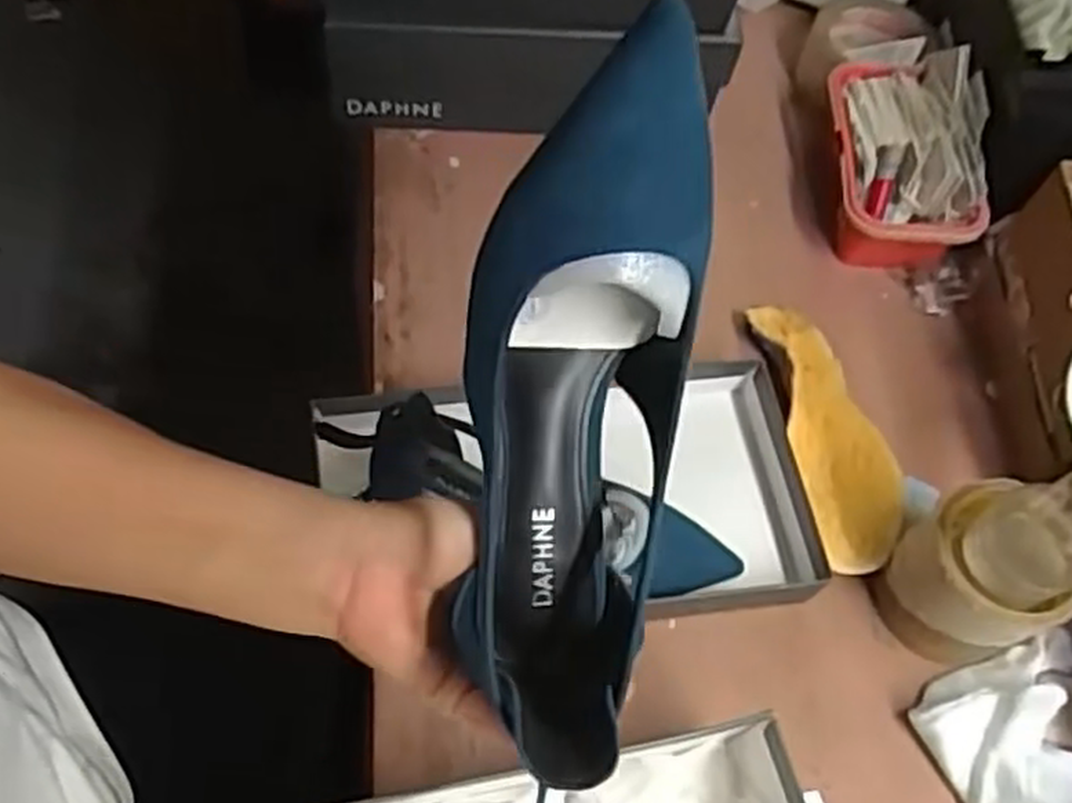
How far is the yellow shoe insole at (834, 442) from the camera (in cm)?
64.3
